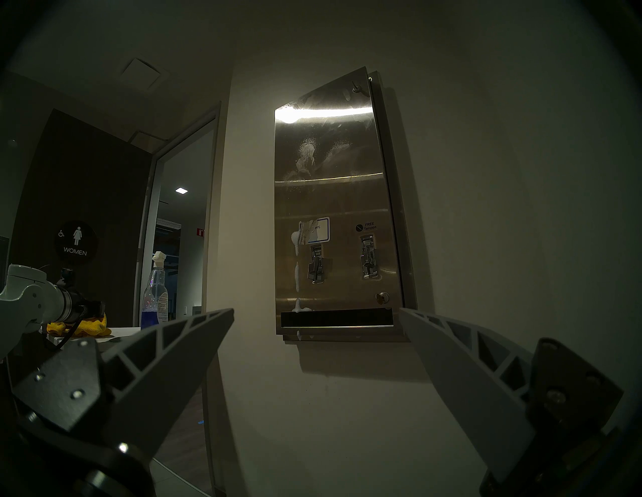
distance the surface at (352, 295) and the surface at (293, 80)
Somewhere around 0.777 meters.

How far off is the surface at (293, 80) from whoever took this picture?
I'd say 0.815 meters.

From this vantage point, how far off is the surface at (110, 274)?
Roughly 1.537 meters from the viewpoint.

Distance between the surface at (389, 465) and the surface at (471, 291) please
My estimate is 0.404 meters.

